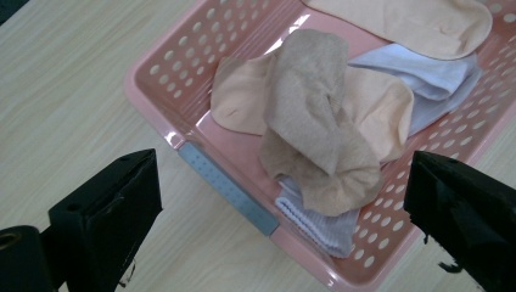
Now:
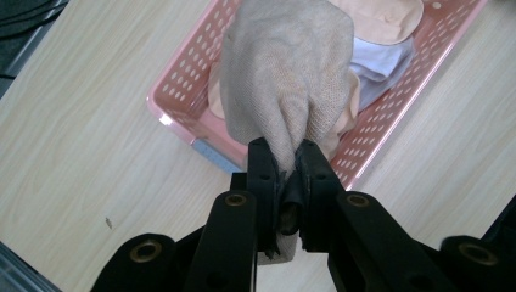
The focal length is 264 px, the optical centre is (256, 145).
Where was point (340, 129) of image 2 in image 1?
[382, 157]
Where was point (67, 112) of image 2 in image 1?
[28, 98]
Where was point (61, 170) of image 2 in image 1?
[1, 172]
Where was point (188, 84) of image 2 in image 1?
[187, 76]
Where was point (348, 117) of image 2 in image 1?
[394, 142]
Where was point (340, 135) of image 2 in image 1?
[382, 164]
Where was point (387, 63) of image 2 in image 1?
[451, 77]
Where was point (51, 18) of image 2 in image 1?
hidden
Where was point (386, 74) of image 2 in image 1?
[450, 90]
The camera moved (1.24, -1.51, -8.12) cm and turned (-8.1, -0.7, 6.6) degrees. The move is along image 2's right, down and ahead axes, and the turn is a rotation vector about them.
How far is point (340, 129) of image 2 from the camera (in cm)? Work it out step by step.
Match in image 1: (382, 157)
Lens distortion: small
With the camera's turn undone = (382, 157) rotated by (8.1, 0.7, -6.6) degrees = (385, 105)
Shift in x = 385 - 340 = 45 px
Pixels from centre = 385 - 256 = 129 px
Depth = (focal length × move right - pixels from centre × move ahead) / shift = (264 × 1.24 - 129 × (-8.12)) / 45 = (327.36 - (-1047.48)) / 45 = 1374.84 / 45 = 30.6 cm
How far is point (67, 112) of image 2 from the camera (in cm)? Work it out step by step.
Match in image 1: (28, 98)
Lens distortion: small
With the camera's turn undone = (28, 98) rotated by (8.1, 0.7, -6.6) degrees = (21, 86)
Shift in x = 21 - 67 = -46 px
Pixels from centre = 21 - 256 = -235 px
Depth = (focal length × move right - pixels from centre × move ahead) / shift = (264 × 1.24 - (-235) × (-8.12)) / (-46) = (327.36 - 1908.2) / (-46) = -1580.84 / (-46) = 34.4 cm
